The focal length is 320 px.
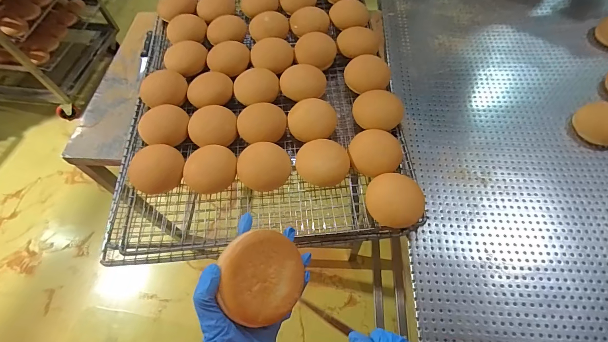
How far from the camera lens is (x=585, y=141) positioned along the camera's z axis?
65.8 centimetres

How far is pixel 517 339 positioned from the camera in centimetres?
47.9

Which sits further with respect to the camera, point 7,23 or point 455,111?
point 7,23

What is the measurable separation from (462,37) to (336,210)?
1.944 feet

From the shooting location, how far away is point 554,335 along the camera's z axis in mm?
476

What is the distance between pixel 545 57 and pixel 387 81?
0.430m

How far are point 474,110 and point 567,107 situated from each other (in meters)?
0.205

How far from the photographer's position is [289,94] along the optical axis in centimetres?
68.7

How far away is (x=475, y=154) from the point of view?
64.4cm

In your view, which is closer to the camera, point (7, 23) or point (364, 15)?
point (364, 15)

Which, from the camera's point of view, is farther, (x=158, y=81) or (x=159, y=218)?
(x=158, y=81)

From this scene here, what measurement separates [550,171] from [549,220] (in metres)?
0.110

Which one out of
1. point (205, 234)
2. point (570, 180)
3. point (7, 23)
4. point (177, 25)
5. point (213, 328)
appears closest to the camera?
point (213, 328)

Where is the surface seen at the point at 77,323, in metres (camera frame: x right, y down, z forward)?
(-0.983, 0.663, 1.370)

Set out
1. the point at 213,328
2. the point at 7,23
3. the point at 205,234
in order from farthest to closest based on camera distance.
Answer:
the point at 7,23 > the point at 205,234 > the point at 213,328

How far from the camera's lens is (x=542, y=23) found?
84.5 centimetres

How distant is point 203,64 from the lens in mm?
732

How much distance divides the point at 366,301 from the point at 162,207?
3.257 feet

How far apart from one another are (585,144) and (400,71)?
41.3cm

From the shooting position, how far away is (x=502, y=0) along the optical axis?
0.881 meters

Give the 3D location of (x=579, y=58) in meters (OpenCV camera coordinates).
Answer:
(0.674, -0.275, 0.770)

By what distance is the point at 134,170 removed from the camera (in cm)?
59.1

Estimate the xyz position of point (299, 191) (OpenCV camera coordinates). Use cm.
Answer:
(-0.8, 3.9, 60.5)
